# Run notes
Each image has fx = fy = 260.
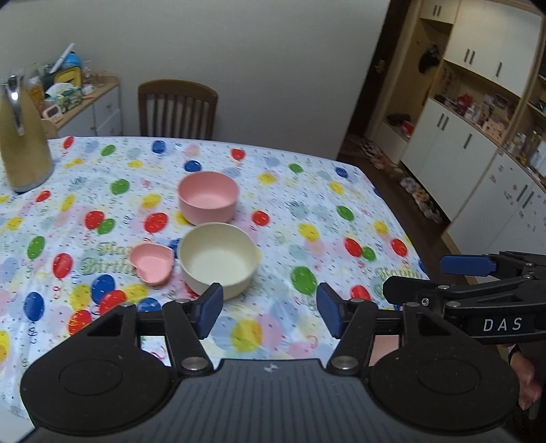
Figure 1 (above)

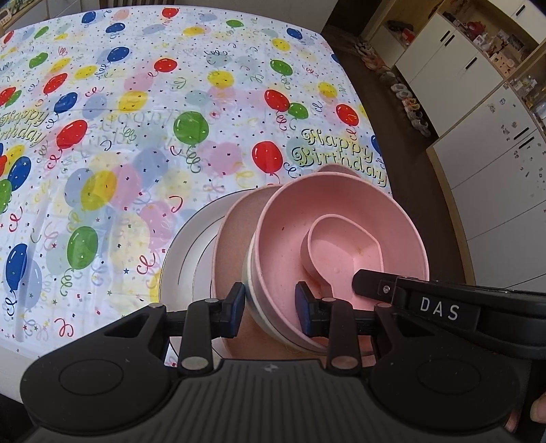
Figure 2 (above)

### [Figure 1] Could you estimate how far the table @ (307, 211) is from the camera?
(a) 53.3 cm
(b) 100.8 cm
(a)

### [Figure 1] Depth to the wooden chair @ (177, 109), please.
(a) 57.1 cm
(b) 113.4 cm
(b)

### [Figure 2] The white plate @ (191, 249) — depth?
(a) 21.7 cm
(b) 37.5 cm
(a)

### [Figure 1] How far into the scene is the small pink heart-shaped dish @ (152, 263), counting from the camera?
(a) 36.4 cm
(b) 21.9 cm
(a)

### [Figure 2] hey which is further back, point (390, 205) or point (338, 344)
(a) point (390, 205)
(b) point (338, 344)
(a)

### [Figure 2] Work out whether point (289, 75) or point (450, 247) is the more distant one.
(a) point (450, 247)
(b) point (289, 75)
(a)

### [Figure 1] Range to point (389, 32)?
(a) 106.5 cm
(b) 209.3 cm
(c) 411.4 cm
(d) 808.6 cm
(b)

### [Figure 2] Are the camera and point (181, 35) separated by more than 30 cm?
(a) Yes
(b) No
(a)

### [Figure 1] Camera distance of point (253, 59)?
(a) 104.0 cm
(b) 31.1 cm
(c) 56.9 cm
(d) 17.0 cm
(a)

